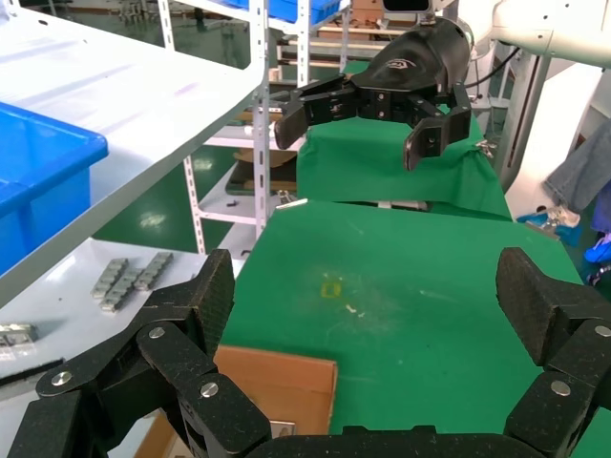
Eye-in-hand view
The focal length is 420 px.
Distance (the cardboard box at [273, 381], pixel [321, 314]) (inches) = 5.5
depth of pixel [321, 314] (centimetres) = 64.2
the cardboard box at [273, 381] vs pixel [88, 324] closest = cardboard box at [273, 381]
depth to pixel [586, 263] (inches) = 85.0
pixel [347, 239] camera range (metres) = 0.813
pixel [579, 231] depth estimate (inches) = 93.8
